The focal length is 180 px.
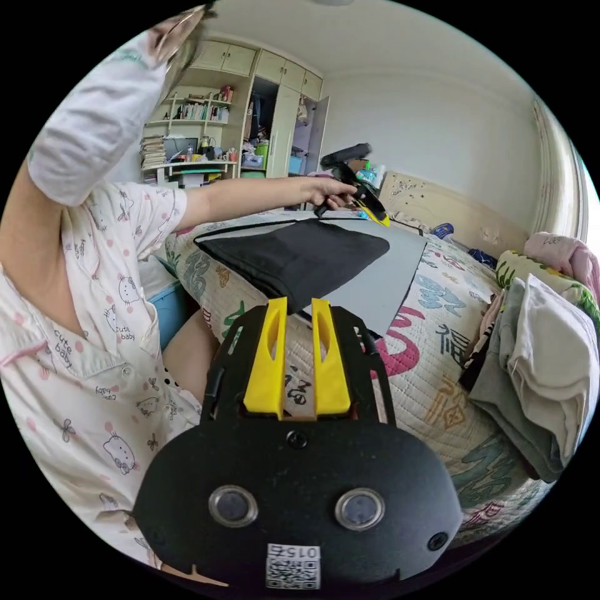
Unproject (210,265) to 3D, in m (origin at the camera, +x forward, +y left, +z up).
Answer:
(0.353, 0.195, 0.086)

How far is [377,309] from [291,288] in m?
0.132

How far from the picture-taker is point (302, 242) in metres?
0.349

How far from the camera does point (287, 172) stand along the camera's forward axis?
230.3cm

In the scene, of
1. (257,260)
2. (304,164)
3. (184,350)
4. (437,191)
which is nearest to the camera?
(257,260)

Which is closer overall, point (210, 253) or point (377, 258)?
point (210, 253)

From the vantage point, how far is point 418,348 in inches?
8.18

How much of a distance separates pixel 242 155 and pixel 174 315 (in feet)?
7.751

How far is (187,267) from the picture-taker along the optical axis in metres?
0.419

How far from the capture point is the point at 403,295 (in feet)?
0.961

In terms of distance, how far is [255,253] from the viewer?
0.922 feet

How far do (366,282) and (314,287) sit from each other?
0.119 meters

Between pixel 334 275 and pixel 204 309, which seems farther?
pixel 204 309

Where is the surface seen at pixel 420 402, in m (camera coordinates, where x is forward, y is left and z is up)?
(0.160, -0.143, -0.116)

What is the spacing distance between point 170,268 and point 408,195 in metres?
2.463

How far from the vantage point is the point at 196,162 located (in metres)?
1.470

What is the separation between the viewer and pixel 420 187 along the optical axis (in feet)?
5.096

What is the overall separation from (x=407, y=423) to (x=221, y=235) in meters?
0.507

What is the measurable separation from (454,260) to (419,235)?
0.581 meters

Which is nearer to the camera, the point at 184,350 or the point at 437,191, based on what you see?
the point at 184,350

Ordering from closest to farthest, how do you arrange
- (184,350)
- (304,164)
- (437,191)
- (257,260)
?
(257,260) < (184,350) < (437,191) < (304,164)

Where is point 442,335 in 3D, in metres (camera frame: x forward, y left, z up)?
(0.233, -0.234, -0.050)

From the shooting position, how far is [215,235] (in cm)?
39.8
